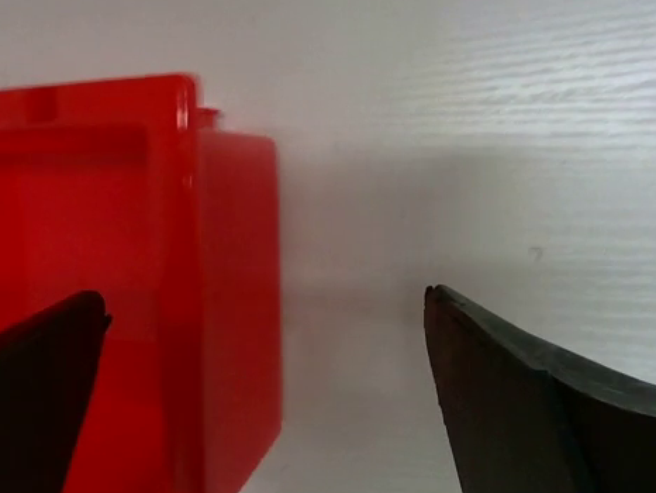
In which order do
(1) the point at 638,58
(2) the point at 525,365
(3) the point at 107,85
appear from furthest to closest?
(1) the point at 638,58, (3) the point at 107,85, (2) the point at 525,365

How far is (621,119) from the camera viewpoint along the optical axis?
0.523 feet

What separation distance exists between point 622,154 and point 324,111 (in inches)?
3.45

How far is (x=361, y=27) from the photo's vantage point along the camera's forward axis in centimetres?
17.3

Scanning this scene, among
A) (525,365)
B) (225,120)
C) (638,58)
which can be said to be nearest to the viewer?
(525,365)

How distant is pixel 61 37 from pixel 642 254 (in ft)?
0.689

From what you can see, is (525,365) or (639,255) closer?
(525,365)

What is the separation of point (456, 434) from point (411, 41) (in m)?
0.113

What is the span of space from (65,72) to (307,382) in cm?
14.7

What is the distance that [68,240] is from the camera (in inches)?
8.29

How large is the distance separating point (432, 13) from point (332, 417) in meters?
0.135

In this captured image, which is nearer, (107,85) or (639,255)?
(107,85)

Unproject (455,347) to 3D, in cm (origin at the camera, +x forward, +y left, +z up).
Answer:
(12.5, -2.8, -2.2)

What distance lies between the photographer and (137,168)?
199mm

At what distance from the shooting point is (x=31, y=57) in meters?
0.205

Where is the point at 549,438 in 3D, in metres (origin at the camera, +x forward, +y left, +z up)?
(0.082, -0.031, -0.027)

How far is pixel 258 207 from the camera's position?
175 millimetres

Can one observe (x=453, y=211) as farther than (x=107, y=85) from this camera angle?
Yes

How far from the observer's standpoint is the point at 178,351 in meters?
0.116

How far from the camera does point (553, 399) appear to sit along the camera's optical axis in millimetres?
80

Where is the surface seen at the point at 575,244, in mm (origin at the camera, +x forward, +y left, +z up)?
(168, -72, 1)

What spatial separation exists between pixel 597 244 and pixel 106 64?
17.6 cm

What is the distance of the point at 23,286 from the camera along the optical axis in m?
0.219
